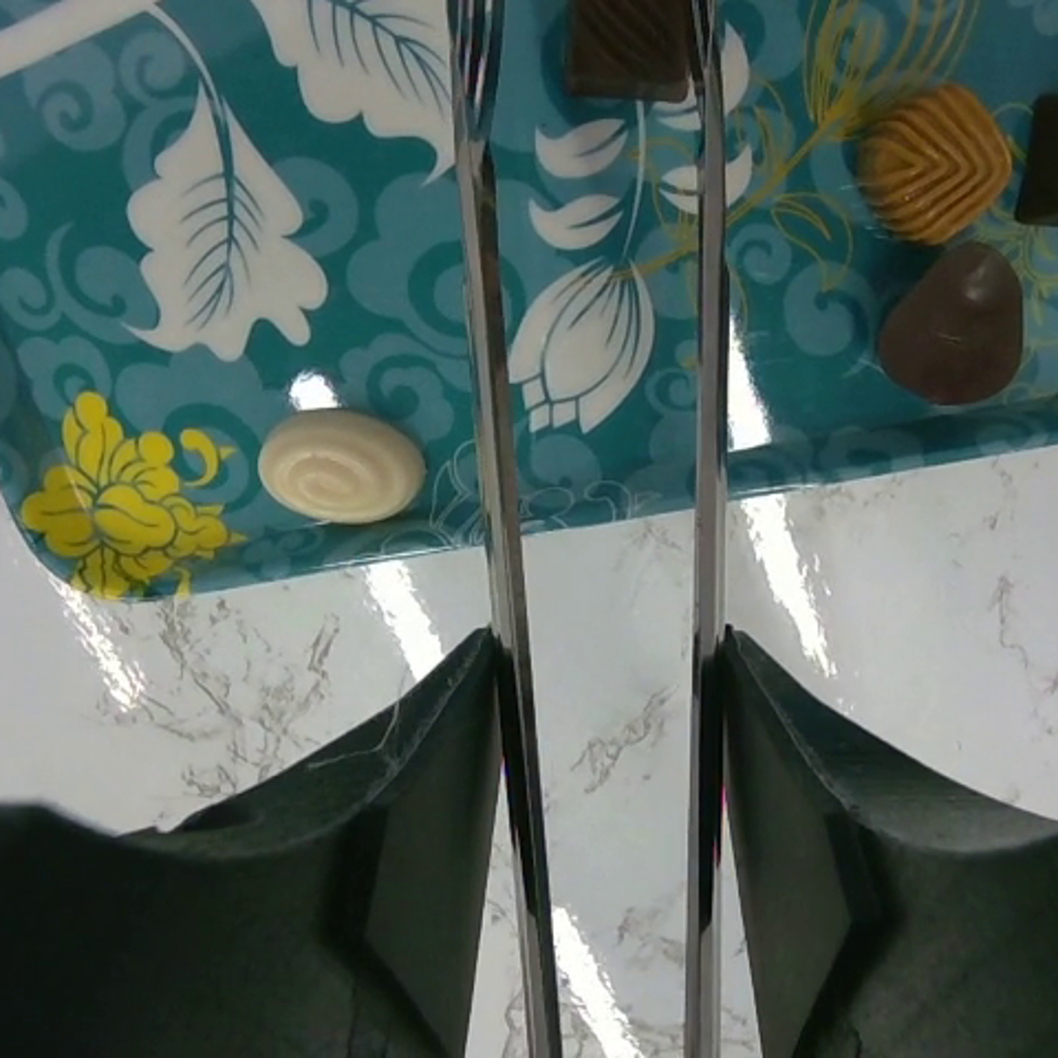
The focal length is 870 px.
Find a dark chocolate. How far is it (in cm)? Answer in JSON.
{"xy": [629, 45], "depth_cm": 17.2}
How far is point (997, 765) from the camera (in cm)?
25.0
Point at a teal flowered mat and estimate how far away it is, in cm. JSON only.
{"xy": [206, 133], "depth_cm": 18.6}
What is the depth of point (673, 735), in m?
0.24
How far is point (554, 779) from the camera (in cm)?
24.9
